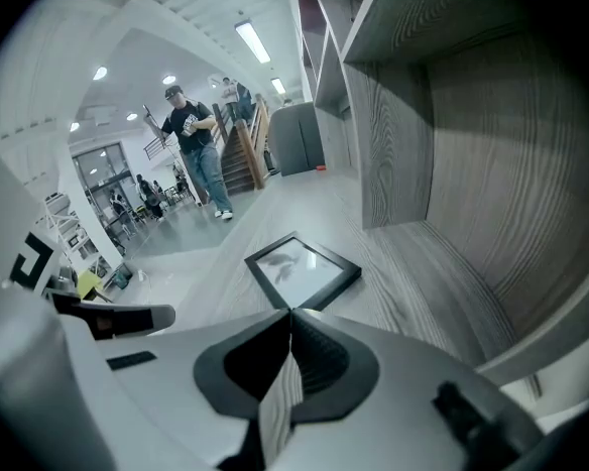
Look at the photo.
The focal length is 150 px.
(1) Camera-to-spot at (157, 216) range?
[A] 94.5 centimetres
[B] 341.0 centimetres
[C] 49.8 centimetres
[D] 179.5 centimetres
Solution: [B]
(2) In terms of distance from the camera, does the spot at (277, 240) exceed the spot at (305, 136)?
[A] Yes
[B] No
Solution: [B]
(3) Less than 10 centimetres between the lens and the spot at (260, 287)?
[A] No
[B] Yes
Solution: [A]
(4) Is the spot at (197, 241) further away from the camera than the spot at (265, 172)?
[A] Yes
[B] No
Solution: [B]
